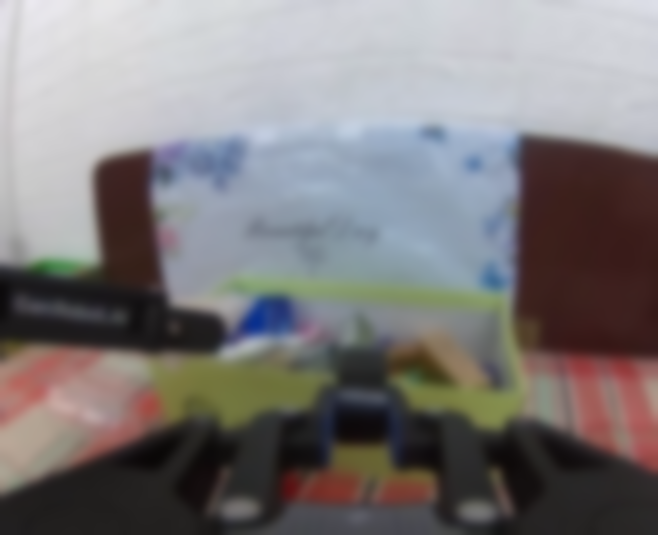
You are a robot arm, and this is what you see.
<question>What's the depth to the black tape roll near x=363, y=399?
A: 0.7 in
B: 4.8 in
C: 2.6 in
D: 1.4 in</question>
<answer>B</answer>
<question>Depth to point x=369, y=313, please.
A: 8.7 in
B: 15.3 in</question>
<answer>B</answer>
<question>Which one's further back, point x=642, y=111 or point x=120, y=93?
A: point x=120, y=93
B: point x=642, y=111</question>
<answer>A</answer>
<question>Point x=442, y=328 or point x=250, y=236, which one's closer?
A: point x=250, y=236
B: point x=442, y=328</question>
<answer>B</answer>
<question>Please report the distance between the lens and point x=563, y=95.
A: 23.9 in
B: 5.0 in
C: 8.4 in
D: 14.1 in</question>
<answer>D</answer>
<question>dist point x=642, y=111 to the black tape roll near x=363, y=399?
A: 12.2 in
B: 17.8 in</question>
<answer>B</answer>
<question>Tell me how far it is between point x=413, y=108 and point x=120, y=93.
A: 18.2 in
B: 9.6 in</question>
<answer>A</answer>
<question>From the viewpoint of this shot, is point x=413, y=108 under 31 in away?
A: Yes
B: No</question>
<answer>A</answer>
